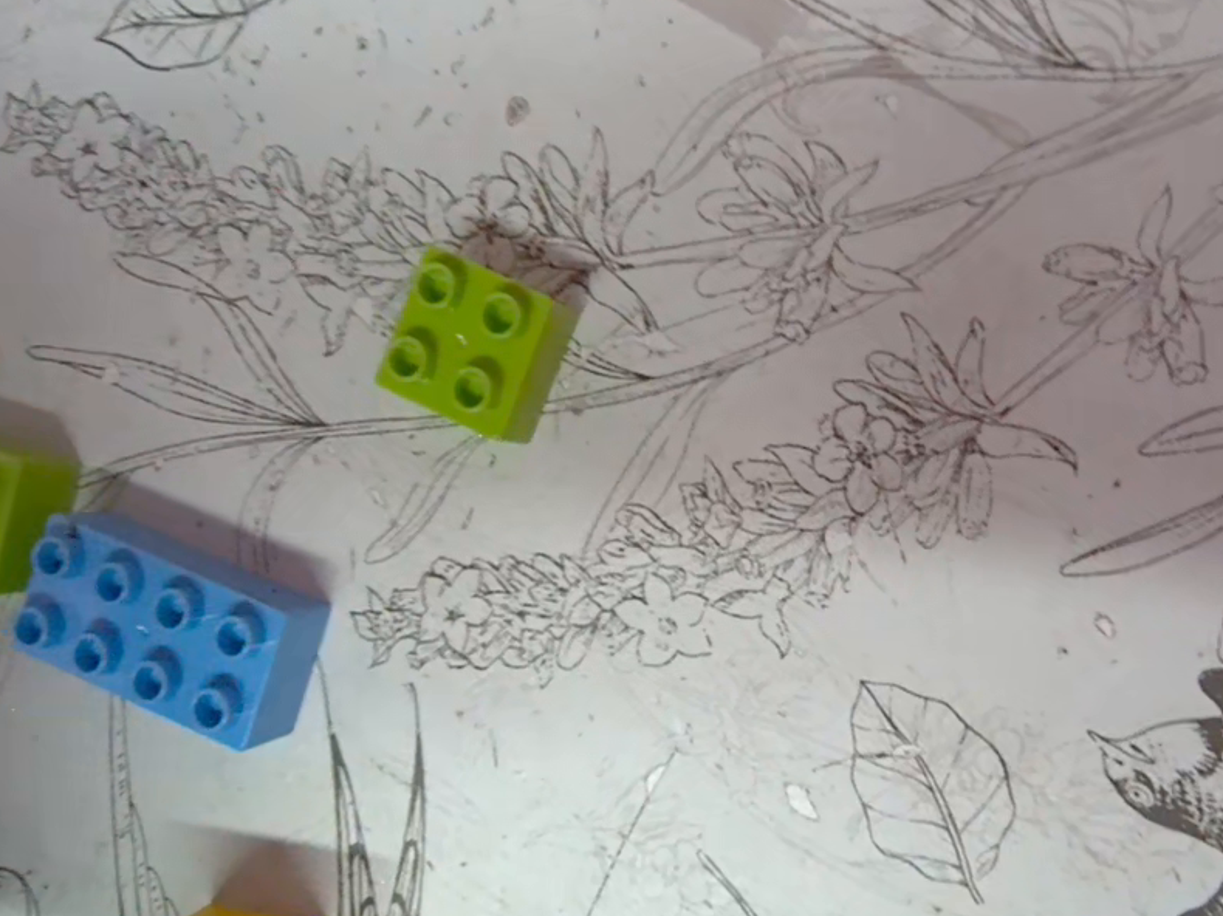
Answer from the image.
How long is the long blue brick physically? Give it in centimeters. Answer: 6.7 cm
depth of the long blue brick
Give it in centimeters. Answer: 23.7 cm
